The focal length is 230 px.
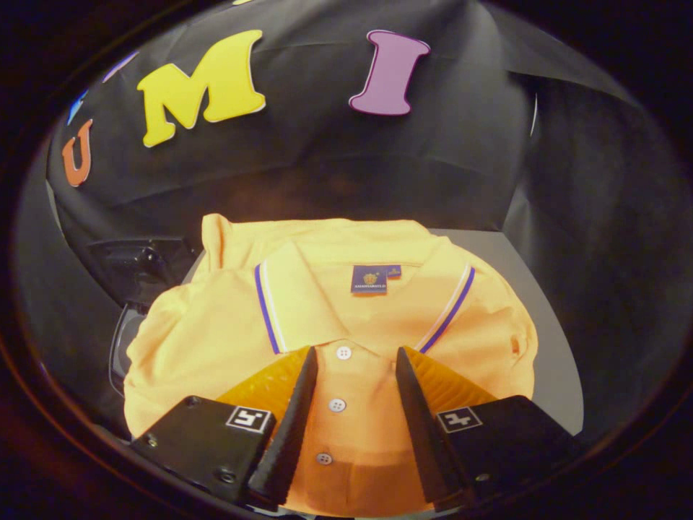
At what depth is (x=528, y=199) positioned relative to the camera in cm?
42.3

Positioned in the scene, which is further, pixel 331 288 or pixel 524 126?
pixel 524 126

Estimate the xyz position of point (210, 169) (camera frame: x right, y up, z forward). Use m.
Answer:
(-0.346, 0.259, 0.466)

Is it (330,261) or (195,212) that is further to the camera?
(195,212)

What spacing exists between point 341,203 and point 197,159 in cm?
41.4

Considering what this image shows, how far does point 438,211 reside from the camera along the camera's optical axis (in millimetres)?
592

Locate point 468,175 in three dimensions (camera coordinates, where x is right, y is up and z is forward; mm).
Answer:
(301, 245, 485)

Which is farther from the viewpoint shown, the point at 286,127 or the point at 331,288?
the point at 286,127

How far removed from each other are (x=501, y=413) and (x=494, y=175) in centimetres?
60.5

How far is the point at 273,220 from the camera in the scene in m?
0.618

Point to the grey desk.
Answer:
(560, 347)

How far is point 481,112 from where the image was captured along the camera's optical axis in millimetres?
351

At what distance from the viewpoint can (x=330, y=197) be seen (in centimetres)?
58.0

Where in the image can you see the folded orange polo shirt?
[333,318]

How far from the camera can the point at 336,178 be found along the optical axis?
0.539 metres

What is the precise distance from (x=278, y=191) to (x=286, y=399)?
22.09 inches

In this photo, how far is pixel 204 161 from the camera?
17.50 inches

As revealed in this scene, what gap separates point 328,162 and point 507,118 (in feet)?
1.510

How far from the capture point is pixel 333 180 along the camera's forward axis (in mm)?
540
